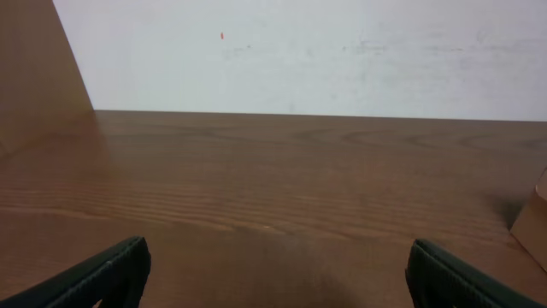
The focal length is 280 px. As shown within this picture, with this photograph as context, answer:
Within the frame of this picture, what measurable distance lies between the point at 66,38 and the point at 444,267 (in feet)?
2.628

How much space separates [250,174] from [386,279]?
24.0cm

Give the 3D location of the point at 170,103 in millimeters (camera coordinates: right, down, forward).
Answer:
(-254, -124, 666)

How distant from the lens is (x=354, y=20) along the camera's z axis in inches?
20.49

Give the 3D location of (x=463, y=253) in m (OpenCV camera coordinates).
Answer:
(0.201, 0.106, 0.294)

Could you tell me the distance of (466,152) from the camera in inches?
18.46

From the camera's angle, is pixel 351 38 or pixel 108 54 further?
pixel 108 54

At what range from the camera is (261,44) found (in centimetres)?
56.7

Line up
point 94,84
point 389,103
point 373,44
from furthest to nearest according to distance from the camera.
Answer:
point 94,84 → point 389,103 → point 373,44

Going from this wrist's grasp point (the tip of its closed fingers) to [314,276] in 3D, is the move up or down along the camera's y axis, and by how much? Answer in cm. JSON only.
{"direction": "down", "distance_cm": 8.9}

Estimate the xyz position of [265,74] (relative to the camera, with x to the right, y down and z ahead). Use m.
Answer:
(-0.023, -0.173, 0.597)

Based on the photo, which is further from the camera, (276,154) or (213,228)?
(276,154)

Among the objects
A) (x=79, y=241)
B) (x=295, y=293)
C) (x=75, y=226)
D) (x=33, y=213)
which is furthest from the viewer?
(x=33, y=213)

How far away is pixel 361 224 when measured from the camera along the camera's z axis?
1.103 ft

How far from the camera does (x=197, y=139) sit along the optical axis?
54.4 cm

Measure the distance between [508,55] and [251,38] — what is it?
49.0 cm

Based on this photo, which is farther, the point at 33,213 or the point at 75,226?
the point at 33,213

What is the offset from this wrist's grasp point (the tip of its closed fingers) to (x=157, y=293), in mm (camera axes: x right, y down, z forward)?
(-114, 101, 173)

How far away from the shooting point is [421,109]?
1.932ft

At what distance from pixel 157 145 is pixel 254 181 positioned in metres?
0.227

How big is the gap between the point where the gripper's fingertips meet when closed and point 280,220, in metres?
0.256

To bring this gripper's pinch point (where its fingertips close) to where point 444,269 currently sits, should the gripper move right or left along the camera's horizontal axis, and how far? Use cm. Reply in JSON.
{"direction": "right", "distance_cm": 4.7}

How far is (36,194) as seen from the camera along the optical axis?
409 mm

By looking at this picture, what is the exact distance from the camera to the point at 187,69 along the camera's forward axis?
24.31 inches

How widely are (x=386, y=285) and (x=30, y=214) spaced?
455 mm

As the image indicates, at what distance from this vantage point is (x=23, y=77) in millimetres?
532

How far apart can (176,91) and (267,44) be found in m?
0.245
